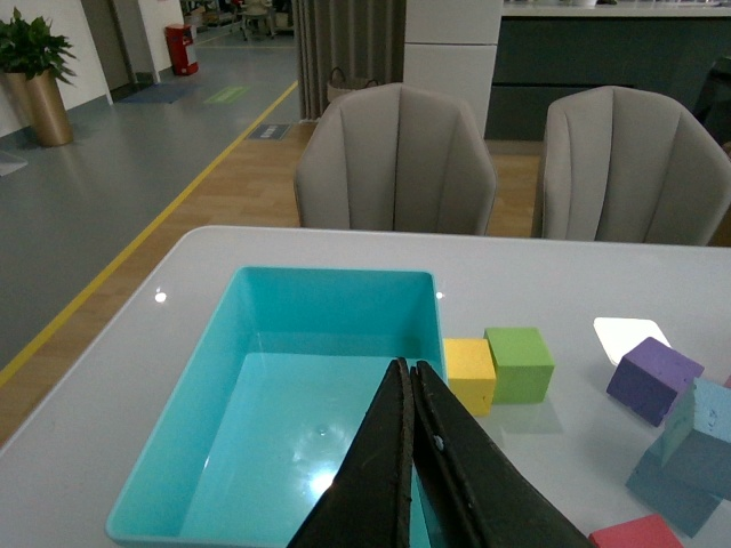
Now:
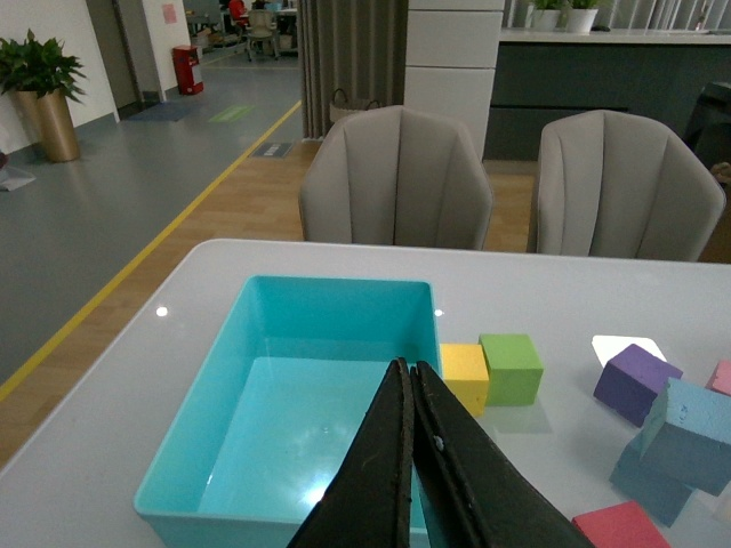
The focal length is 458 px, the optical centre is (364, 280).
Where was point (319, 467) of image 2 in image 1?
[315, 473]
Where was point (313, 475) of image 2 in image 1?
[308, 483]
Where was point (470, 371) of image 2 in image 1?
[475, 368]
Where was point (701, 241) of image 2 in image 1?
[713, 223]
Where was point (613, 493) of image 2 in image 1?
[631, 501]
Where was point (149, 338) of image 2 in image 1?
[135, 333]
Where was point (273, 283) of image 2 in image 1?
[265, 274]
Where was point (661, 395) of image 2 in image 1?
[686, 396]
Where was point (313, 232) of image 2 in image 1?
[309, 217]
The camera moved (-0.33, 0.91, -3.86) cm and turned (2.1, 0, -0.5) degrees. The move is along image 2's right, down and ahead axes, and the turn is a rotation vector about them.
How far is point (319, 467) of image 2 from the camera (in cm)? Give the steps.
Match in image 1: (315, 473)
Lens distortion: small
Corrected for the turn = (315, 473) rotated by (-2.1, 0, 0.5) degrees = (312, 493)
Shift in y = 493 - 467 = 26 px
Pixels from centre = 493 - 280 = 213 px
Depth = (focal length * move down - pixels from centre * move ahead) / shift = (458 * 0.91 - 213 * (-3.86)) / 26 = (416.78 - (-822.18)) / 26 = 1238.96 / 26 = 47.7 cm
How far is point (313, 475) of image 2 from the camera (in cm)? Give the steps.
Match in image 1: (308, 483)
Lens distortion: small
Corrected for the turn = (308, 483) rotated by (-2.1, 0, 0.5) degrees = (305, 503)
Shift in y = 503 - 475 = 28 px
Pixels from centre = 503 - 280 = 223 px
Depth = (focal length * move down - pixels from centre * move ahead) / shift = (458 * 0.91 - 223 * (-3.86)) / 28 = (416.78 - (-860.78)) / 28 = 1277.56 / 28 = 45.6 cm
